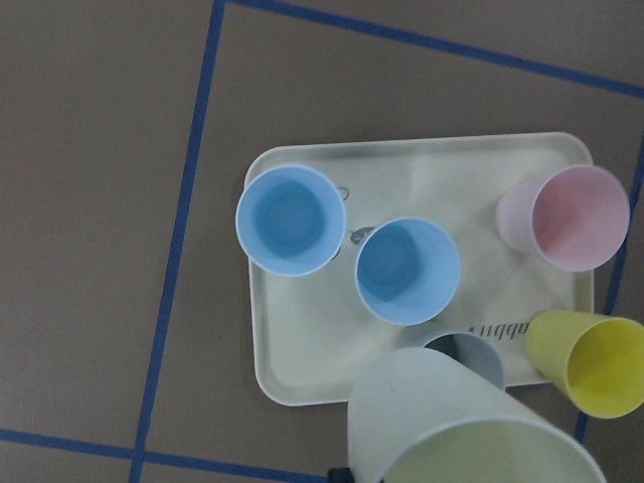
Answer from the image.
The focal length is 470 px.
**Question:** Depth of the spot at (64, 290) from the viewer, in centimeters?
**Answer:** I'd say 39.7 cm.

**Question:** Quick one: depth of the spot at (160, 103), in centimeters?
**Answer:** The depth is 39.3 cm.

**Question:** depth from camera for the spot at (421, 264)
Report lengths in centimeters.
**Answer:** Roughly 39.7 cm from the viewpoint.

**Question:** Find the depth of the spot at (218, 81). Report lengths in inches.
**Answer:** Somewhere near 15.6 in.

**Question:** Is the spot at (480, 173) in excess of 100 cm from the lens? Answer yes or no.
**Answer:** No

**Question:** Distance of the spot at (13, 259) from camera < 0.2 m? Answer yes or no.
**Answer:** No

